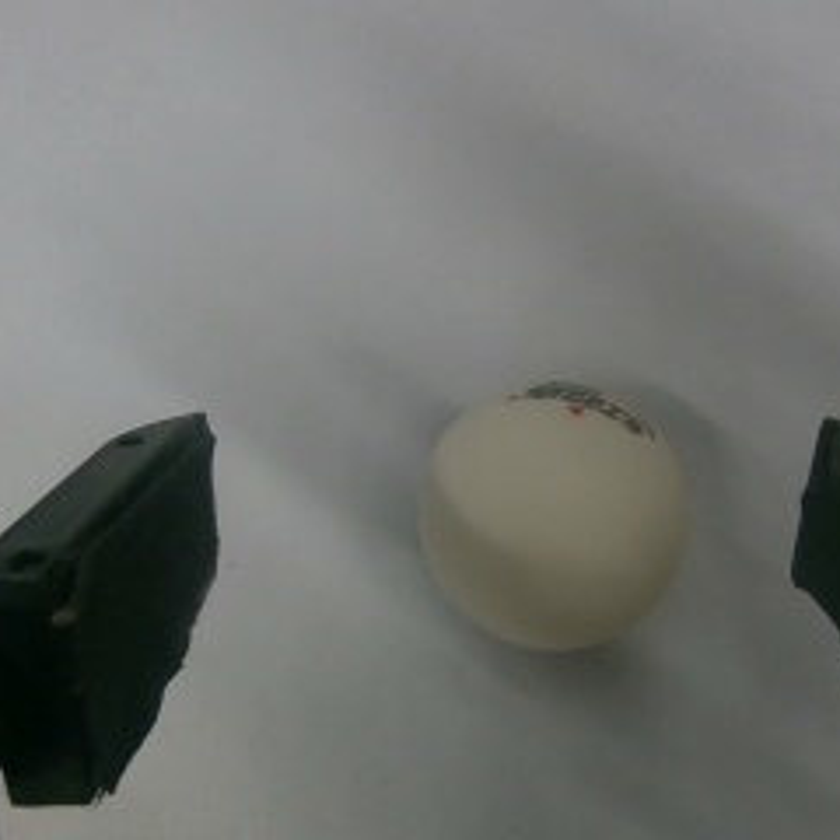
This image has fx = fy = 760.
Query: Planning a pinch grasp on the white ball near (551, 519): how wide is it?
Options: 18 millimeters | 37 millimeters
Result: 37 millimeters
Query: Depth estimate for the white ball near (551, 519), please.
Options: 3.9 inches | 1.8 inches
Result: 3.9 inches
